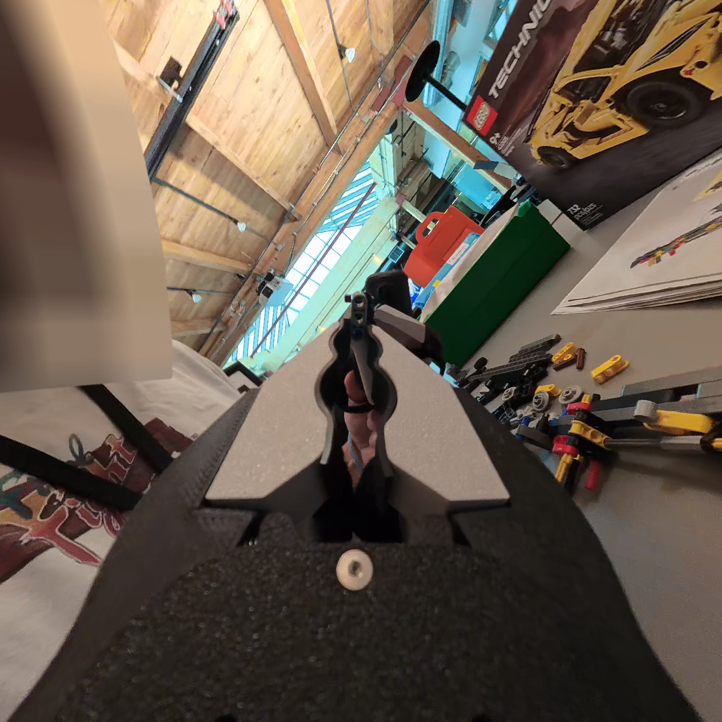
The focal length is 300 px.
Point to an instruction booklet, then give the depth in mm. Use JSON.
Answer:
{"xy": [664, 266], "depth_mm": 241}

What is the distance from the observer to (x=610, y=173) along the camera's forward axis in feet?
1.28

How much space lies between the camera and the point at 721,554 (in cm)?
11.2

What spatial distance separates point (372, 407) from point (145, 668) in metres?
0.20

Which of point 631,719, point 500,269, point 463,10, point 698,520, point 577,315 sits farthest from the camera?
point 463,10

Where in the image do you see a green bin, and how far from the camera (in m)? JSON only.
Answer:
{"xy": [496, 281], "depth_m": 0.499}

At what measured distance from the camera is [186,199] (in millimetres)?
3417

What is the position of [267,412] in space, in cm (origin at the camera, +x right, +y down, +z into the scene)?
(-2.6, 1.5, 8.6)

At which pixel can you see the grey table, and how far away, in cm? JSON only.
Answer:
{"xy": [644, 547], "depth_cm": 13.3}

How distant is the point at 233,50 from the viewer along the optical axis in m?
2.73

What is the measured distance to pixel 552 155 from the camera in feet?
1.38

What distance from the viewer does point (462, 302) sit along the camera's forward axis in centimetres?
50.6

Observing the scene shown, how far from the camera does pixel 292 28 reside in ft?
8.97

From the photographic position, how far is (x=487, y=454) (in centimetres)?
7.4

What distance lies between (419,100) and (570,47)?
585.4cm

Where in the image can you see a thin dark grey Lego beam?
(361, 363)

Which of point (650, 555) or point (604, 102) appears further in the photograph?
point (604, 102)

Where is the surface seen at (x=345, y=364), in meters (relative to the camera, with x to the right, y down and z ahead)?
(-0.011, 0.003, 0.228)

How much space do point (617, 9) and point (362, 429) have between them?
458 mm

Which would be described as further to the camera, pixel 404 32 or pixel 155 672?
pixel 404 32

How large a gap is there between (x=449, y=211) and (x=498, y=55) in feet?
3.59
